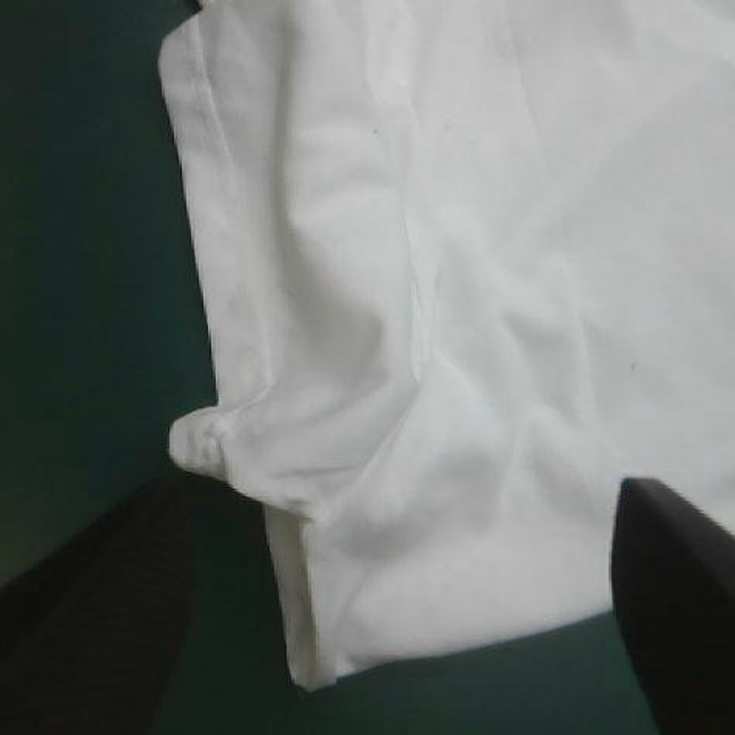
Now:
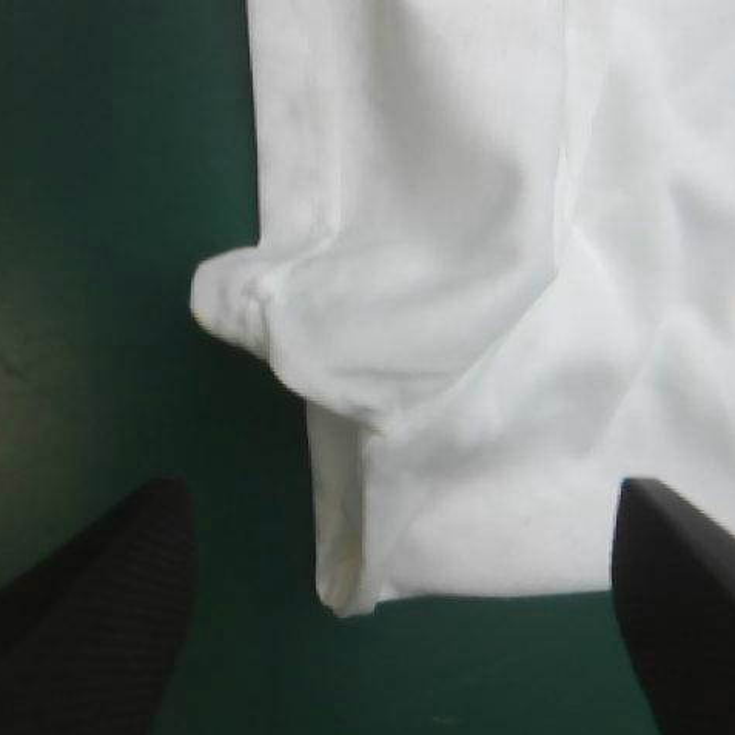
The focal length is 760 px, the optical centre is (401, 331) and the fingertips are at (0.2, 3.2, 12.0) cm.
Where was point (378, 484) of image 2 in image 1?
[316, 562]
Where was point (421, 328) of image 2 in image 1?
[327, 435]
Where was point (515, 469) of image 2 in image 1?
[431, 547]
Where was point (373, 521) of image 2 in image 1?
[318, 595]
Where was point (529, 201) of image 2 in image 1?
[389, 338]
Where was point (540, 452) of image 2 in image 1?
[447, 531]
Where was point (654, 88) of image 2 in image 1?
[479, 253]
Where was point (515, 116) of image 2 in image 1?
[374, 285]
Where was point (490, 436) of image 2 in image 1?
[398, 514]
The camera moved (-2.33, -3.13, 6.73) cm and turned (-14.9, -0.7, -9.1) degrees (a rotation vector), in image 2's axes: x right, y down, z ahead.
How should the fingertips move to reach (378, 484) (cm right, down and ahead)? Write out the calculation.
Match in image 1: (316, 562)
Lens distortion: small
With the camera's turn undone = (316, 562) rotated by (14.9, 0.7, 9.1) degrees = (310, 344)
Disparity in y = 344 − 484 = -140 px
Pixels from centre = 344 − 331 = 13 px
Depth = (focal length × move down − pixels from centre × move ahead) ÷ disparity = (760 × (-3.13) − 13 × 6.73) ÷ (-140) = (-2378.8 − 87.49) ÷ (-140) = -2466.29 ÷ (-140) = 17.6 cm
Right of the camera = (x − centre x) × depth ÷ focal length = (378 − 401) × 17.6 ÷ 760 = -0.5 cm
Down from the camera = (y − centre y) × depth ÷ focal length = (484 − 331) × 17.6 ÷ 760 = 3.5 cm
Offset = (right, down, depth) − fingertips = (-0.5, 3.5, 17.6) − (0.2, 3.2, 12.0) = (-0.7, 0.3, 5.6) cm
If I closed now, would that point be between the fingertips? no
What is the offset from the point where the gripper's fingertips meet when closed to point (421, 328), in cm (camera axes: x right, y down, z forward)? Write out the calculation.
Match in image 1: (327, 435)
Lens distortion: small
With the camera's turn undone = (327, 435) rotated by (14.9, 0.7, 9.1) degrees = (337, 225)
Disparity in y = 225 − 328 = -103 px
Pixels from centre = 225 − 331 = -106 px
Depth = (focal length × move down − pixels from centre × move ahead) ÷ disparity = (760 × (-3.13) − (-106) × 6.73) ÷ (-103) = (-2378.8 − (-713.38)) ÷ (-103) = -1665.42 ÷ (-103) = 16.2 cm
Right of the camera = (x − centre x) × depth ÷ focal length = (421 − 401) × 16.2 ÷ 760 = 0.4 cm
Down from the camera = (y − centre y) × depth ÷ focal length = (328 − 331) × 16.2 ÷ 760 = -0.1 cm
Offset = (right, down, depth) − fingertips = (0.4, -0.1, 16.2) − (0.2, 3.2, 12.0) = (0.2, -3.3, 4.2) cm
If I closed now, would that point be between the fingertips? no
